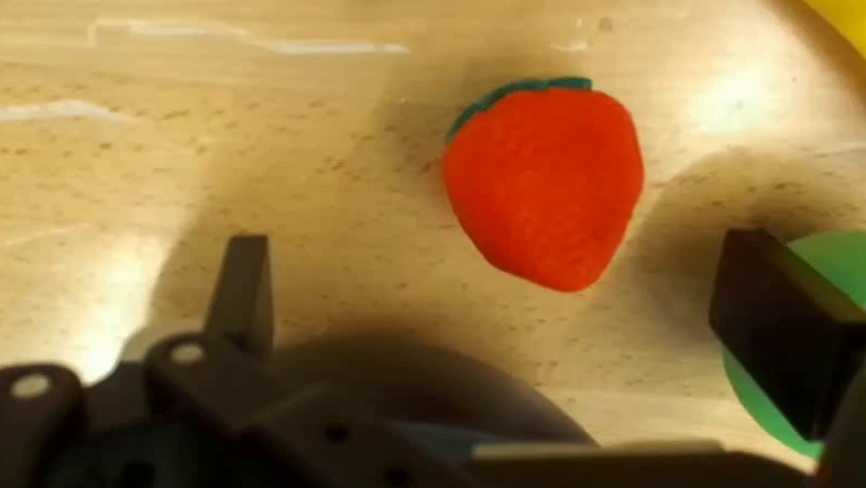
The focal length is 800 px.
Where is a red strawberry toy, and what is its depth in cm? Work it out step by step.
Position in the image: (543, 162)
Endpoints: (449, 136), (632, 210)
Span in the image = sqrt((632 - 449)^2 + (210 - 136)^2) = 197 px
True span: about 4.4 cm
Depth = focal length * true span / span in the image = 800 * 4.4 / 197 = 17.9 cm
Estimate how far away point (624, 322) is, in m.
0.24
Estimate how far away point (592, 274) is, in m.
0.18
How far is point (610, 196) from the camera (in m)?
0.17
